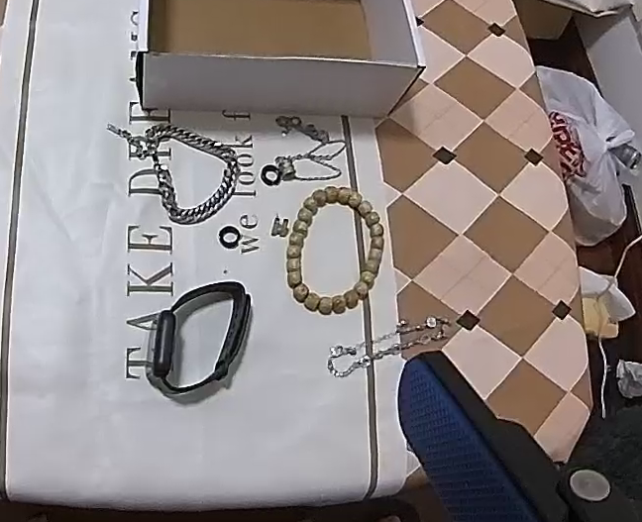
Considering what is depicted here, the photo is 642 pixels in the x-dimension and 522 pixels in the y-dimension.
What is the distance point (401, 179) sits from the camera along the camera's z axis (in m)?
0.426

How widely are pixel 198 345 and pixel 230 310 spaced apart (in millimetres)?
29

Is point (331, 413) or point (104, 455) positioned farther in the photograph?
point (331, 413)

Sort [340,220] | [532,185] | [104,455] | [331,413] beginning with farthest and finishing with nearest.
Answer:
[532,185] → [340,220] → [331,413] → [104,455]

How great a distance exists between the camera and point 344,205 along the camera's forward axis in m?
0.409

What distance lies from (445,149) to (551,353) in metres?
0.170

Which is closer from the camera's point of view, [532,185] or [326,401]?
[326,401]

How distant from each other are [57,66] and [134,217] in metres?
0.125

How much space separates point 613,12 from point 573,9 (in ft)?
0.253

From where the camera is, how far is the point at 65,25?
38.6 centimetres

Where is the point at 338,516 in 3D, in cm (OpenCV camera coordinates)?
(4.0, 33.9, 76.6)

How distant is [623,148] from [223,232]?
0.741 m

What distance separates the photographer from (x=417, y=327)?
0.399 meters

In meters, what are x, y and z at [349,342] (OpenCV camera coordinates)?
(0.019, 0.051, 0.386)

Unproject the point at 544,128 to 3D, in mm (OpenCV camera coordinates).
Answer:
(191, -101, 476)

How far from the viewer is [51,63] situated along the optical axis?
0.376 metres

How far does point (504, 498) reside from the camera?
0.087 m

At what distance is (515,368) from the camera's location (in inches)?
16.35

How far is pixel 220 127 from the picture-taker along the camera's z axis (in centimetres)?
39.9

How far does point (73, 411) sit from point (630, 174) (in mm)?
876

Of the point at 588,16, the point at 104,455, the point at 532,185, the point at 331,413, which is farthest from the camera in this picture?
the point at 588,16

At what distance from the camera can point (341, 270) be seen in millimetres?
396
